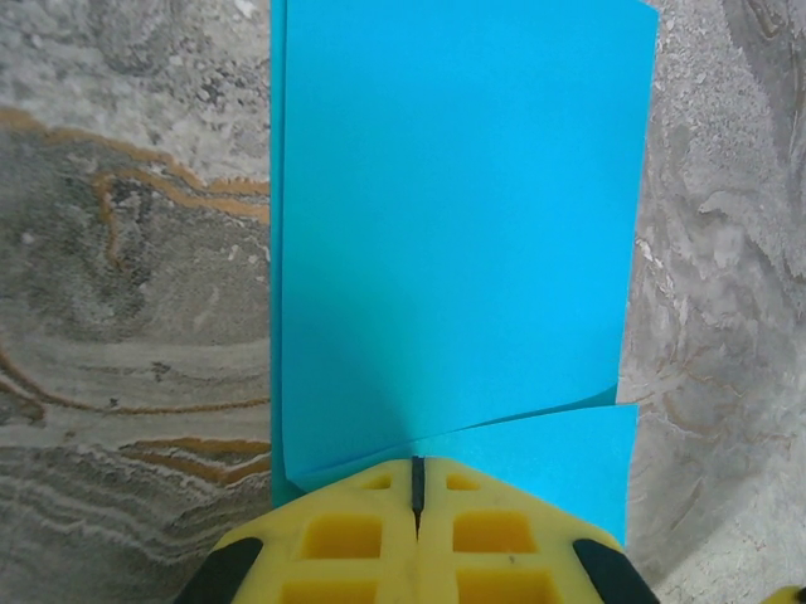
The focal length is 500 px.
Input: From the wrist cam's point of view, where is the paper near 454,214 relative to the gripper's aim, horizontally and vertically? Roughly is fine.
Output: right 1 cm; up 5 cm
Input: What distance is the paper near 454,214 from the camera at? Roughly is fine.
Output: 9 cm
